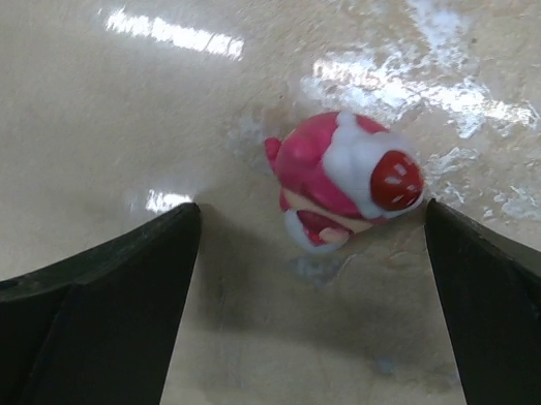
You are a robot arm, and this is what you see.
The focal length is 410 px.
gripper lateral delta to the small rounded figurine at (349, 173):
10 mm to the right.
